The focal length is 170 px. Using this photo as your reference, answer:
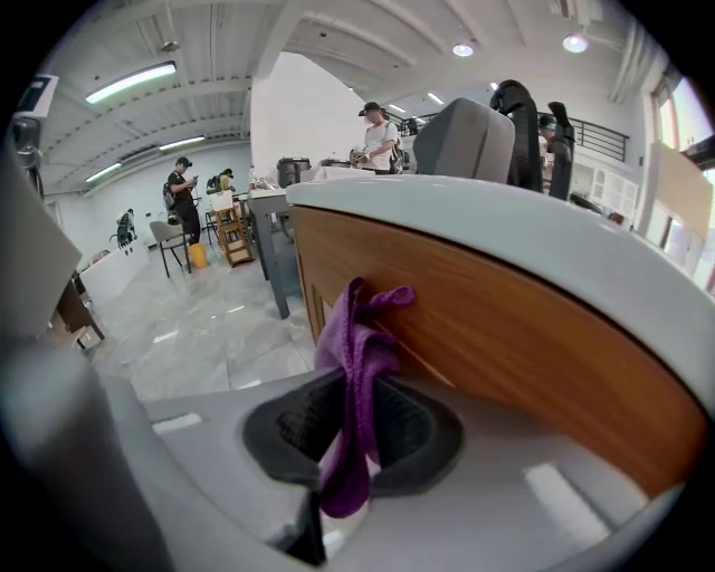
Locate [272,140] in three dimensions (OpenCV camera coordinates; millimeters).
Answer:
(-1431, -2393, 2137)

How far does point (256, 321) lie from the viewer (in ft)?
3.548

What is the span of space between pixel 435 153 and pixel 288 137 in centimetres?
319.6

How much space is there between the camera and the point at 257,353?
858 millimetres

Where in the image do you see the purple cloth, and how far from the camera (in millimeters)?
(355, 334), 107 millimeters

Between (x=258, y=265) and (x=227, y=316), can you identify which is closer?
(x=227, y=316)

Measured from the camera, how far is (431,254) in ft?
0.253

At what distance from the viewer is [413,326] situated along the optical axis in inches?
4.50

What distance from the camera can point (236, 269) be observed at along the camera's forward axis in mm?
1784

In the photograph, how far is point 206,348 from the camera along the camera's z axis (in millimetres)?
840

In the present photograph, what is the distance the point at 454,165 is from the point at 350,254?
0.648 m

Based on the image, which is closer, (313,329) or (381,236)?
(381,236)

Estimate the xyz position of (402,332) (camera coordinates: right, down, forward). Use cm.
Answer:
(3.2, 3.5, 11.5)

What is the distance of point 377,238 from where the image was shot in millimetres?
105

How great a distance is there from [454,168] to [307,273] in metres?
0.645

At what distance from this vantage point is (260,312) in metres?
1.167

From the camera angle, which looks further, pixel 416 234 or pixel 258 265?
pixel 258 265

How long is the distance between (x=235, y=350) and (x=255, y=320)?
0.900 feet

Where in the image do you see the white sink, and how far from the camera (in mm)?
(479,218), 55 mm
